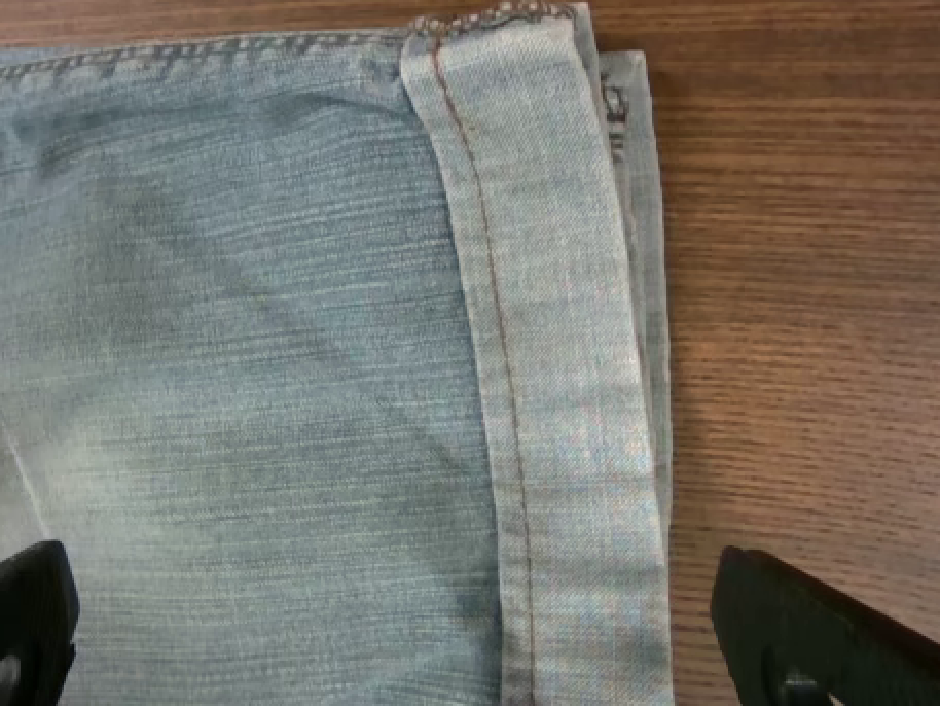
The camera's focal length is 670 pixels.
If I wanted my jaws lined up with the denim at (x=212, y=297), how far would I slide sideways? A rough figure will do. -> Left by 50 mm
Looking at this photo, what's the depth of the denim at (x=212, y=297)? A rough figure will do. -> 169 mm
